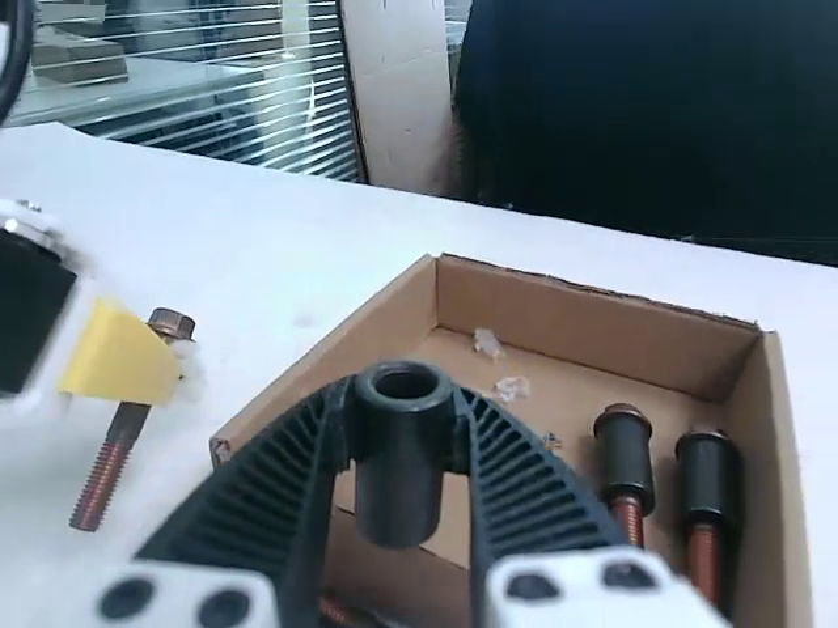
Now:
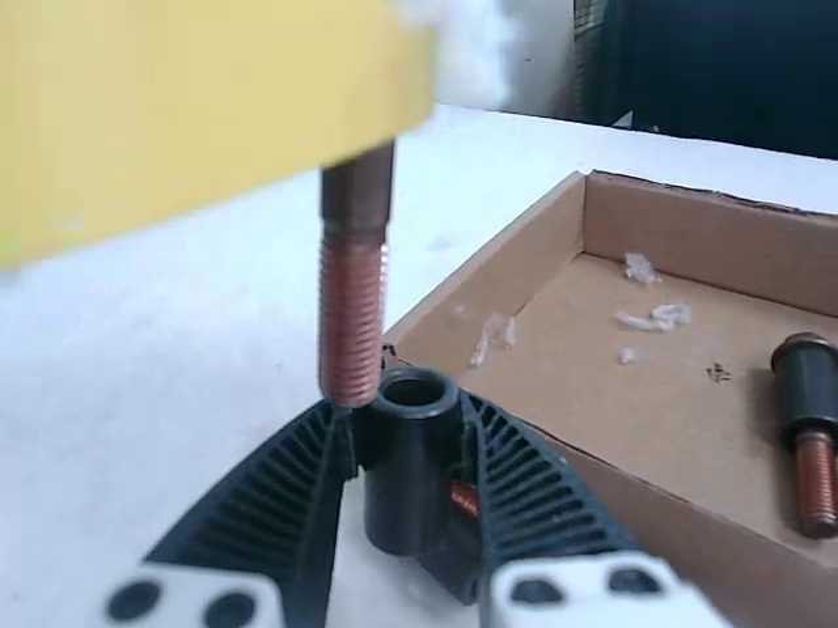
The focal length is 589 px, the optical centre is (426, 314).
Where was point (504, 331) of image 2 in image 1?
hidden
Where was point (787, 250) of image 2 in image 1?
[608, 326]
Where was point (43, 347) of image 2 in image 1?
out of view
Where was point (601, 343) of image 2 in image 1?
hidden
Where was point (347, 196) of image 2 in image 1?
moved
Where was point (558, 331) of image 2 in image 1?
hidden
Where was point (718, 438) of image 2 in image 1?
hidden
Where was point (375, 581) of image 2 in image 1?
out of view
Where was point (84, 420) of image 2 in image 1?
out of view
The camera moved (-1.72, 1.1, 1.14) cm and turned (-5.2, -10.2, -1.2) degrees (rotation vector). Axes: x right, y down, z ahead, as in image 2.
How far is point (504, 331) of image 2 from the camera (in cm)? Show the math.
Match in image 1: hidden, so can't triangulate
Estimated depth ≈ 25.8 cm
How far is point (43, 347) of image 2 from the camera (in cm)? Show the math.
Match in image 1: out of view, so can't triangulate
Estimated depth ≈ 27.0 cm
